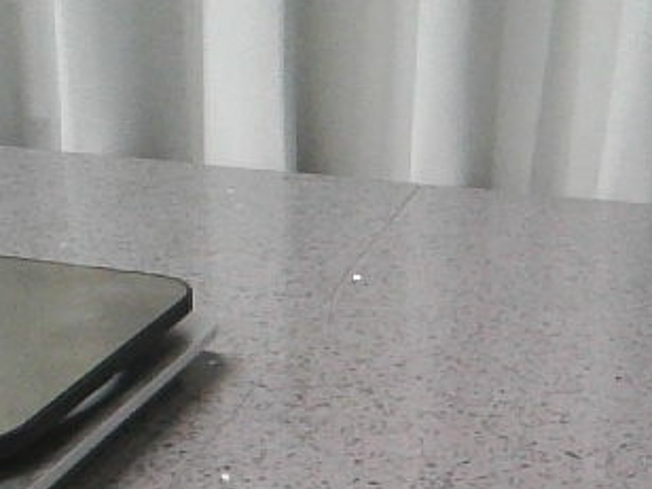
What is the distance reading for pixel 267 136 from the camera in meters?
0.740

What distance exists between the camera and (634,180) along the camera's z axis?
68.1 cm

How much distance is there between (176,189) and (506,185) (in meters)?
0.223

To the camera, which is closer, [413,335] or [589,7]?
[413,335]

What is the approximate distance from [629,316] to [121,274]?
9.18 inches

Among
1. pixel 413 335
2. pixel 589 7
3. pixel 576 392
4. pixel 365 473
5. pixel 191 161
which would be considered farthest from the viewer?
pixel 191 161

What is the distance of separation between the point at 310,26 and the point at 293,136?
0.076m

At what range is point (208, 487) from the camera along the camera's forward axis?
332 mm

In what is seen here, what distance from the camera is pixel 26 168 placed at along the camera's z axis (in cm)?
72.8

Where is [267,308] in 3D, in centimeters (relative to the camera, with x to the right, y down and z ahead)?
(-2.7, 2.9, 48.5)

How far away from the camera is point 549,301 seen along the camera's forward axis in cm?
49.9

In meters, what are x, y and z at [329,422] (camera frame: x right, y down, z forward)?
(0.001, 0.065, 0.377)

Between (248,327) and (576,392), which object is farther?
(248,327)

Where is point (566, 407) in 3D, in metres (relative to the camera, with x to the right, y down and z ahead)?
(0.092, 0.062, 0.389)

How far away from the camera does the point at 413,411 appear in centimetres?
38.5

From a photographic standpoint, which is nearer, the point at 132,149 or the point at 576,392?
the point at 576,392

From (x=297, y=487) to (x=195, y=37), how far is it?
0.493m

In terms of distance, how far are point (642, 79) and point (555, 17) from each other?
0.229ft

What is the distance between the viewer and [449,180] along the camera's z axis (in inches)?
28.19

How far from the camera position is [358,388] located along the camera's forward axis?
0.405 meters

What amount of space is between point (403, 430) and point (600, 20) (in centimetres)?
39.4

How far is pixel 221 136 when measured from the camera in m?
0.758

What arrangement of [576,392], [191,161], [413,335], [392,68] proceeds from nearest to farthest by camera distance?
[576,392], [413,335], [392,68], [191,161]
